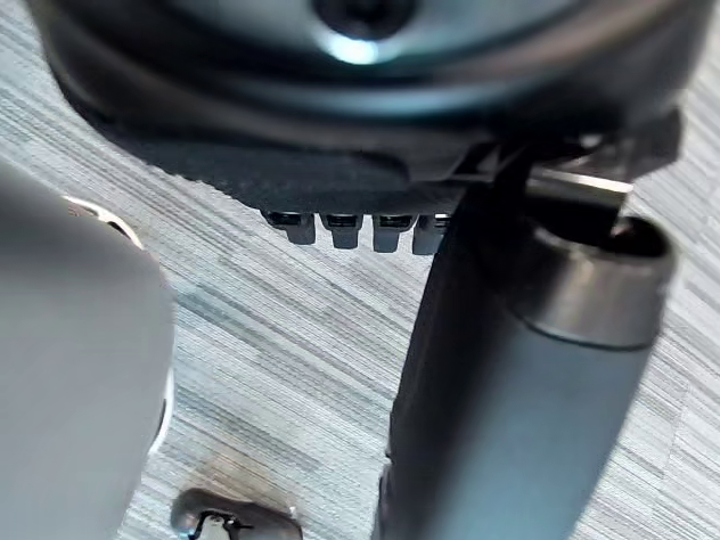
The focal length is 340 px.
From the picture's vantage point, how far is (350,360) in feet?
1.886

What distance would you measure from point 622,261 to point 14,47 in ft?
2.790

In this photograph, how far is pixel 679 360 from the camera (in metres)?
0.721

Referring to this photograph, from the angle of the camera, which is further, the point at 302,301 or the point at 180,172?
the point at 302,301

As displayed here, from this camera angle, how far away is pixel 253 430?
0.530 metres

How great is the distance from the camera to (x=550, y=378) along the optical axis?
0.139 ft

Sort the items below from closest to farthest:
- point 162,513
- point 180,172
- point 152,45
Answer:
point 152,45, point 180,172, point 162,513

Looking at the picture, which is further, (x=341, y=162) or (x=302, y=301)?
(x=302, y=301)

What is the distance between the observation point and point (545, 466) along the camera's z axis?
0.155ft

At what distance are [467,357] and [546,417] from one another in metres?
0.013

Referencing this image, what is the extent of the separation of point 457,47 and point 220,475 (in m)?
0.624

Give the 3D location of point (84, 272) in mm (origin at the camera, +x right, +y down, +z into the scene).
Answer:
(-119, 2, 152)

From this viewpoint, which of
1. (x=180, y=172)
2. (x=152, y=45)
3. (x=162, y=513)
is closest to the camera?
(x=152, y=45)

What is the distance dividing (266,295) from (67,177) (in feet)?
1.111

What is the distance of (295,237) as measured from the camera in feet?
0.438

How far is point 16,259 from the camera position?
0.407ft

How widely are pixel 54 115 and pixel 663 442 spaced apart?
128.6cm

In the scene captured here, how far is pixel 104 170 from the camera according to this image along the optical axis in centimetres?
54.7

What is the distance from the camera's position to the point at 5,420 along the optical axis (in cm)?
11.4

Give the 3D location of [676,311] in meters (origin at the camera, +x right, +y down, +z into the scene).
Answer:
(0.727, 0.095, 0.741)

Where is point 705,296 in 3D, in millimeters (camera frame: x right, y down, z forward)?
(830, 63, 768)

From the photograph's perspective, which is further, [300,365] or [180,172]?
[300,365]

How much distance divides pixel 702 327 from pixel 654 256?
105.4 cm
